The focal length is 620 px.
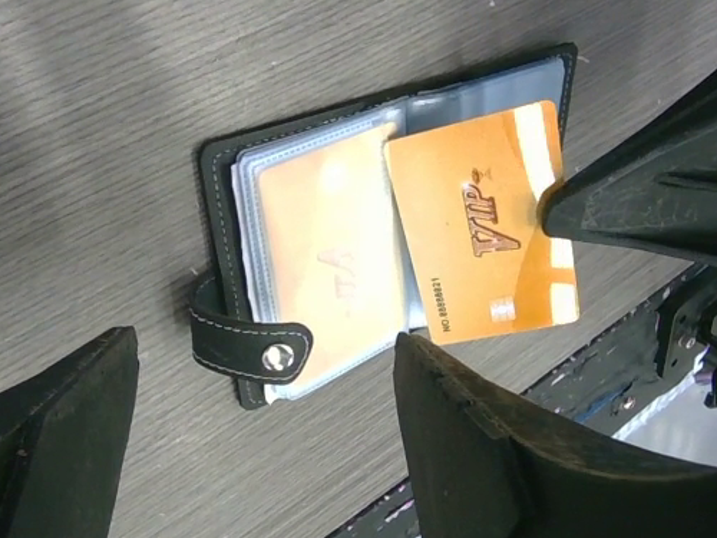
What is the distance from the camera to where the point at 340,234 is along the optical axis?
20.9 cm

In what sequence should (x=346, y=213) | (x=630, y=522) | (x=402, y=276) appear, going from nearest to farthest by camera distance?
(x=630, y=522), (x=346, y=213), (x=402, y=276)

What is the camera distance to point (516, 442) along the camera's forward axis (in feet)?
0.269

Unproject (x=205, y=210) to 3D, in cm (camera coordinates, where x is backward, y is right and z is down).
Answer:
(-18.3, -4.6, -1.8)

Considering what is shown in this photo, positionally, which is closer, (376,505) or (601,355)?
(376,505)

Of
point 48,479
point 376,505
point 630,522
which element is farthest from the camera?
point 376,505

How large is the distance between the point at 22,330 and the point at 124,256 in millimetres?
35

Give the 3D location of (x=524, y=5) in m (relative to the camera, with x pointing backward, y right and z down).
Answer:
(-0.229, 0.058, -0.094)

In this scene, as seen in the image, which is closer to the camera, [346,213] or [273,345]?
[273,345]

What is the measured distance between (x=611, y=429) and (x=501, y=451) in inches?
15.85

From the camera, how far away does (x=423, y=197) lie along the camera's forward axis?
0.217 metres

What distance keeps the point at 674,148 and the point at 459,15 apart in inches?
3.10

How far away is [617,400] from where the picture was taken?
1.411 feet

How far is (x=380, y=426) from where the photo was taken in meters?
0.290

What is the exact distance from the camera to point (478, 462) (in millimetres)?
92

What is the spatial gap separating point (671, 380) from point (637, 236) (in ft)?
0.992

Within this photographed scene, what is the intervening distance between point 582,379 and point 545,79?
0.220 meters

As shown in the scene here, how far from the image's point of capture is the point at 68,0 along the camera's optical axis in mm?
137

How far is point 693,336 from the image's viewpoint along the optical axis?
0.440m

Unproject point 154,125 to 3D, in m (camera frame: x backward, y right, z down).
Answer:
(-0.162, -0.056, -0.039)

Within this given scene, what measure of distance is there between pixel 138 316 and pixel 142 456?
0.058 metres

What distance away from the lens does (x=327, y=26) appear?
0.183 metres
